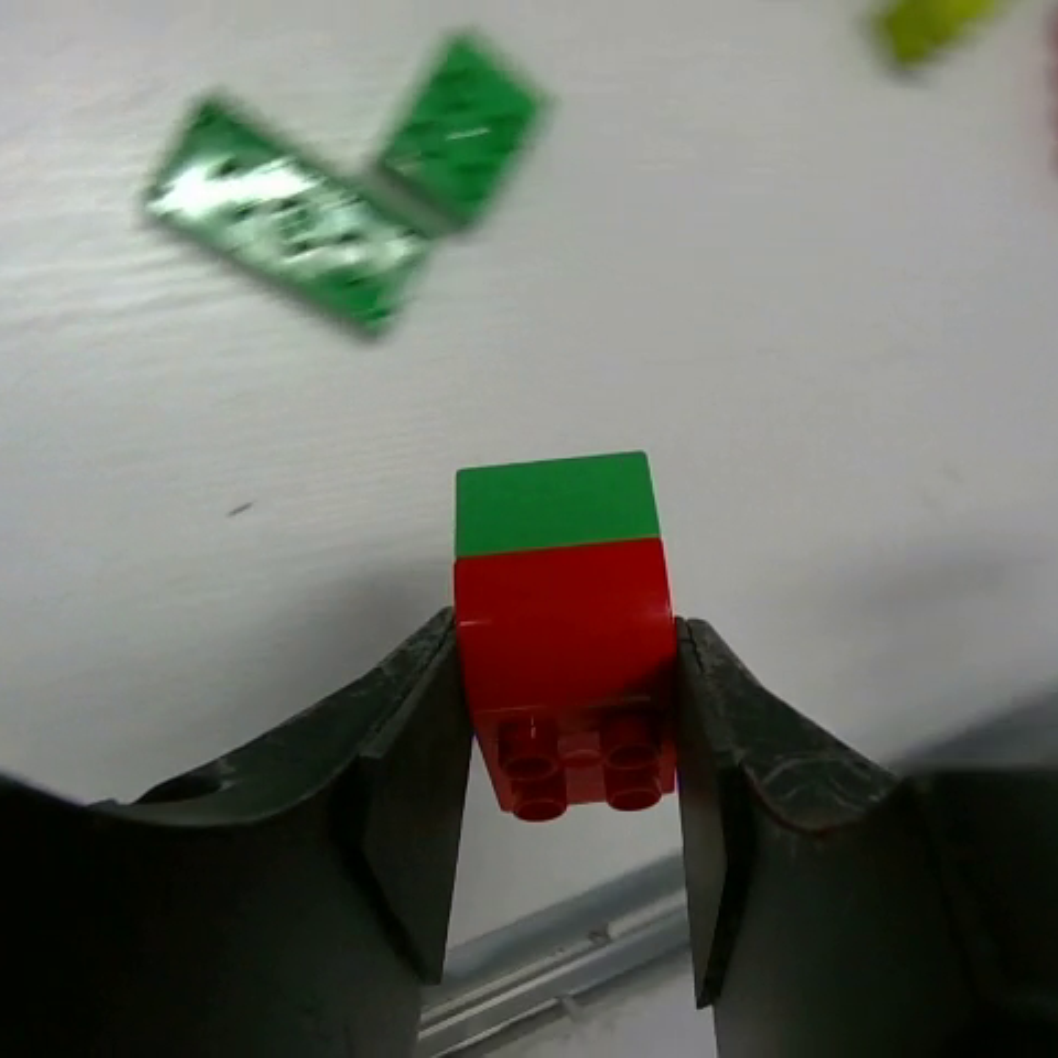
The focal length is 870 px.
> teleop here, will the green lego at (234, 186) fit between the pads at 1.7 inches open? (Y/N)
Y.
